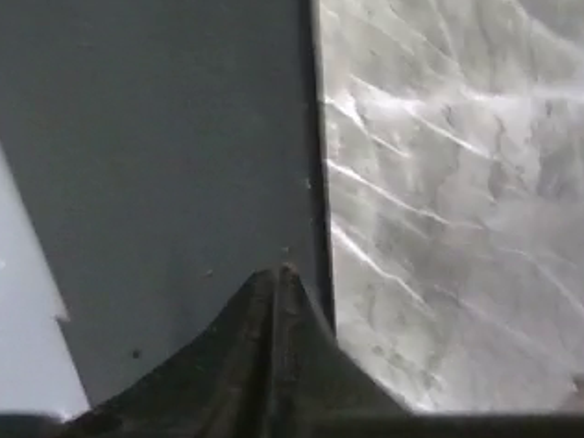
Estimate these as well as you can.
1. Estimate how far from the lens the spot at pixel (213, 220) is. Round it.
Estimated at 21cm.
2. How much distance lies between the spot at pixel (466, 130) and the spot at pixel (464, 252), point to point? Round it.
It's about 4cm.
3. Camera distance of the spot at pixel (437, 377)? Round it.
Around 21cm.
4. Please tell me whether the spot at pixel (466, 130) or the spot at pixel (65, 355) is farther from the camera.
The spot at pixel (65, 355) is more distant.
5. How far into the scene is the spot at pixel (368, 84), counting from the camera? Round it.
Looks like 16cm.
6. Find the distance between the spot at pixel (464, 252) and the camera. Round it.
Estimated at 18cm.
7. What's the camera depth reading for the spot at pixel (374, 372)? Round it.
The spot at pixel (374, 372) sits about 23cm away.
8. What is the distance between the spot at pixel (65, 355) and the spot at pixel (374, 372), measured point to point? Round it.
approx 16cm
